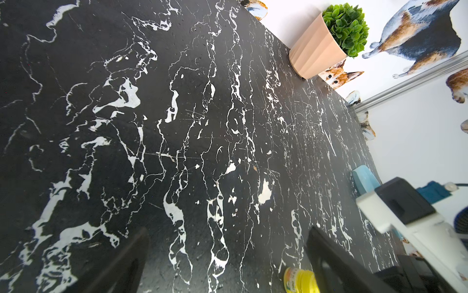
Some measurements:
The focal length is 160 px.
TCP centering move for the paint jar at (299, 282) (inches) ... right 3.7, down 6.5
remaining stroke from the fingertips to the paint jar at (299, 282) (inches) ... 2.1
